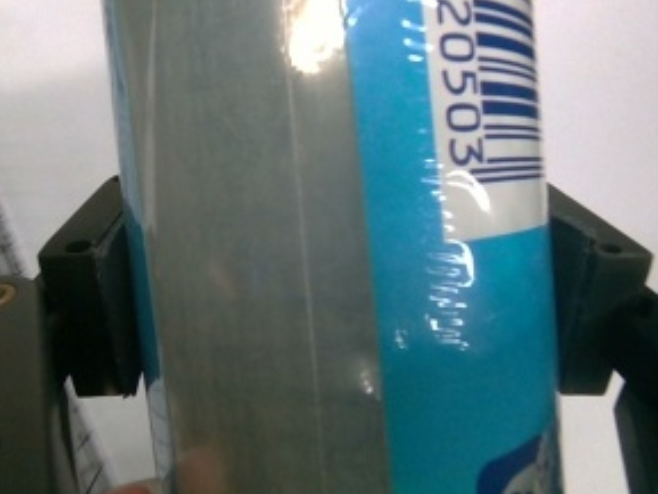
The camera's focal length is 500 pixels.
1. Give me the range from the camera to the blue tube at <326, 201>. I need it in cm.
~6cm
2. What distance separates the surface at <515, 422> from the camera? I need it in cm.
~7cm
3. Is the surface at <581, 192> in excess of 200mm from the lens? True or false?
True
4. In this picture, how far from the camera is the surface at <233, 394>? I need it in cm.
~7cm
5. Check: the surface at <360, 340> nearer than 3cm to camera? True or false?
False
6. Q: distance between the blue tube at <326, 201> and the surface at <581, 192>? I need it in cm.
~33cm
